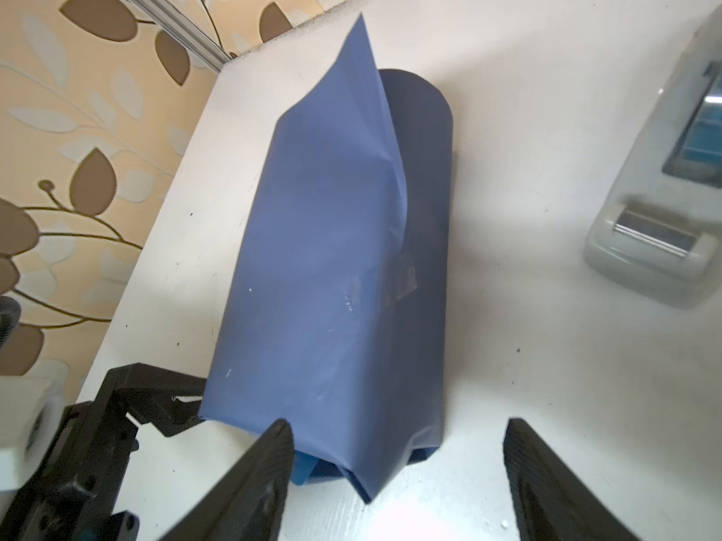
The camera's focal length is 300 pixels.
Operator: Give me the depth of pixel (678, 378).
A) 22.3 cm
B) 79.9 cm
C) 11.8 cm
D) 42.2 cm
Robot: C
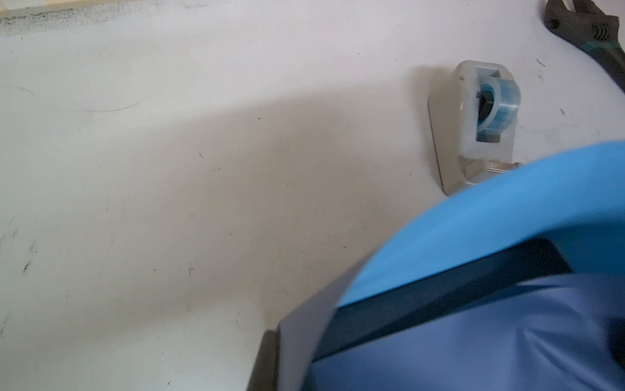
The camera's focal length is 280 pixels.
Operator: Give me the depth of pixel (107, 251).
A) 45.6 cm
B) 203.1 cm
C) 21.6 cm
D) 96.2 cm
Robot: C
